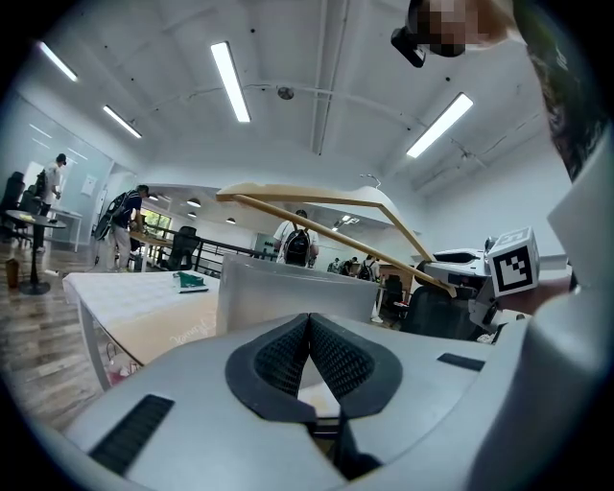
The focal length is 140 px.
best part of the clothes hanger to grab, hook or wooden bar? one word Bar
Of the point at <399, 173> and the spot at <289, 296>, which lies nearer to the camera? It looks like the spot at <289, 296> is nearer.
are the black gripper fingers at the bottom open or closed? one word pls Closed
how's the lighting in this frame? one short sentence The room is brightly lit by ceiling tube lights.
